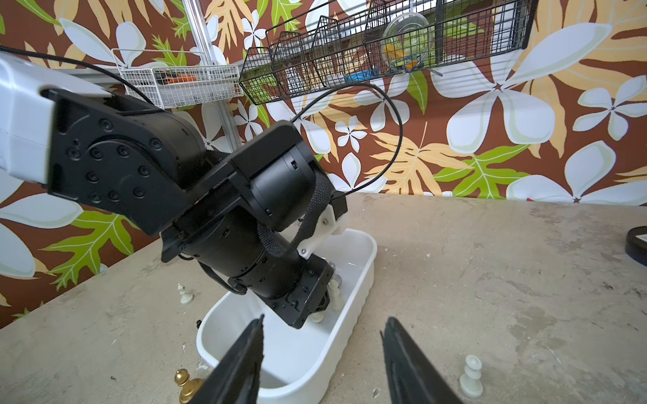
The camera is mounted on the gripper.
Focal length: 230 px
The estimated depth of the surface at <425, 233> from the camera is 17.7 inches.
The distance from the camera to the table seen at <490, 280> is 12.8 inches.
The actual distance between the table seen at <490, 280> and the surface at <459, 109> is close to 13.9 inches.
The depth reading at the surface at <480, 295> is 12.1 inches.
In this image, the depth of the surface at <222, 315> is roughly 11.5 inches.
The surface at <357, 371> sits 10.0 inches from the camera.
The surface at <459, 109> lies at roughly 19.9 inches from the camera.
